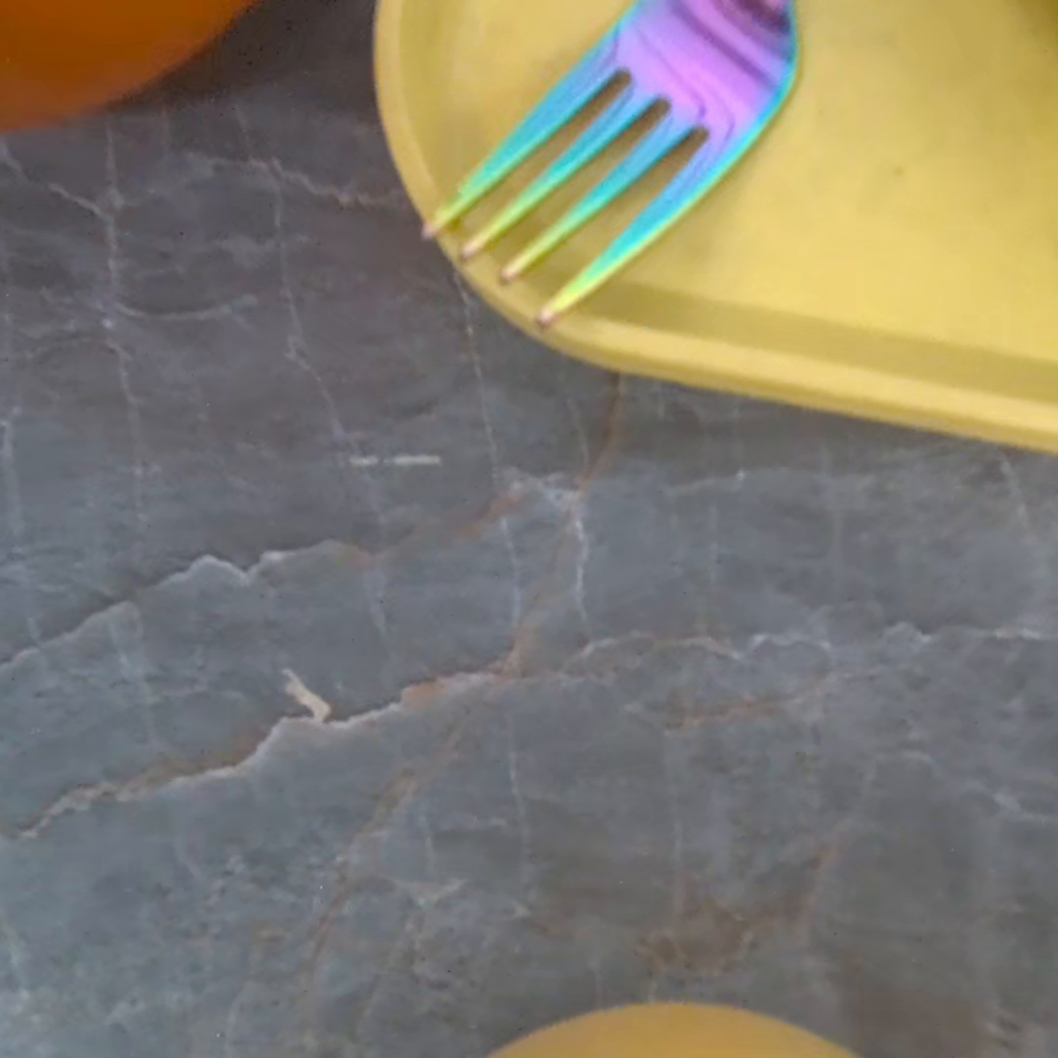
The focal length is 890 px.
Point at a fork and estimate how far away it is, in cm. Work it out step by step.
Location: (685, 71)
Endpoints: (617, 22), (749, 147)
Size in pixels = sqrt((749 - 617)^2 + (147 - 22)^2) = 182 px
Physical size ≈ 2.3 cm
Distance = focal length * physical size / size in pixels = 890 * 2.3 / 182 = 11.2 cm
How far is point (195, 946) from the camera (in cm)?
10.8
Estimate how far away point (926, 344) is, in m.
0.111
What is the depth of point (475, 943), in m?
0.109
